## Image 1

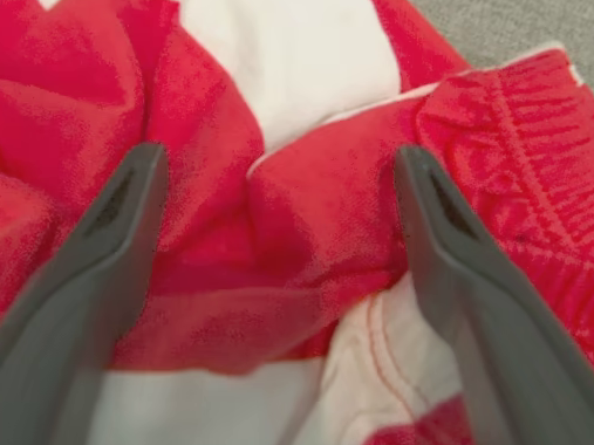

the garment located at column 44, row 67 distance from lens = 104 mm
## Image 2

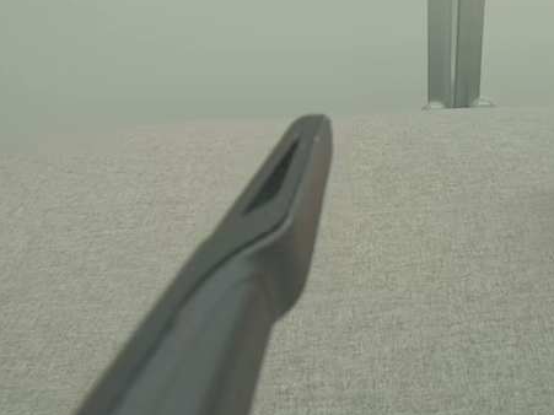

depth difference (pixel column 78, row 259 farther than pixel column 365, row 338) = 90 mm
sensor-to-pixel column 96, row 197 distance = 450 mm
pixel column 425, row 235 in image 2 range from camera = 353 mm
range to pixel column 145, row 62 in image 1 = 110 mm
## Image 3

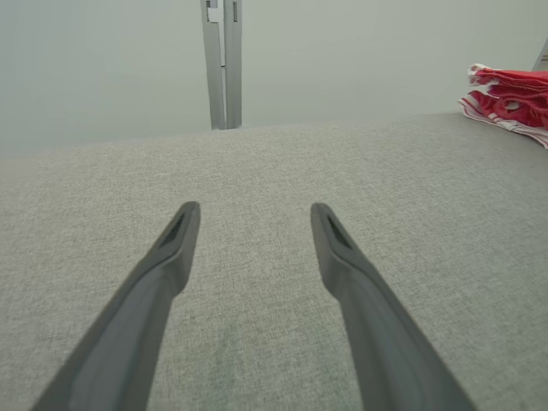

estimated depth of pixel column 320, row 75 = 685 mm
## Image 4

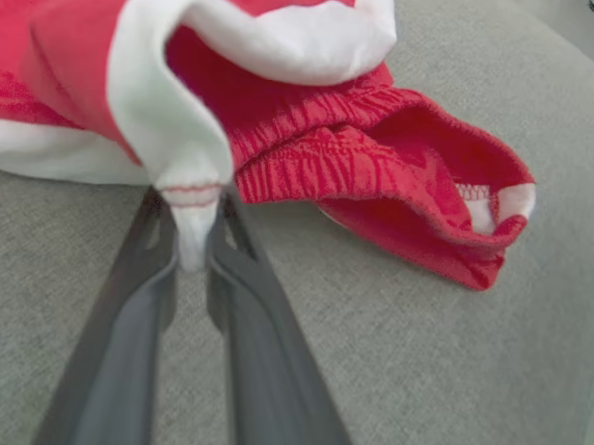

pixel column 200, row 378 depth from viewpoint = 131 mm
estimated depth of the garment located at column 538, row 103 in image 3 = 363 mm
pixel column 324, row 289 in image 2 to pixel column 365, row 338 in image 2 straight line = 41 mm
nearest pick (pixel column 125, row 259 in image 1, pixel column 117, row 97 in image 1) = pixel column 125, row 259 in image 1
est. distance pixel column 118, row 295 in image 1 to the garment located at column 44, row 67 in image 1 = 51 mm
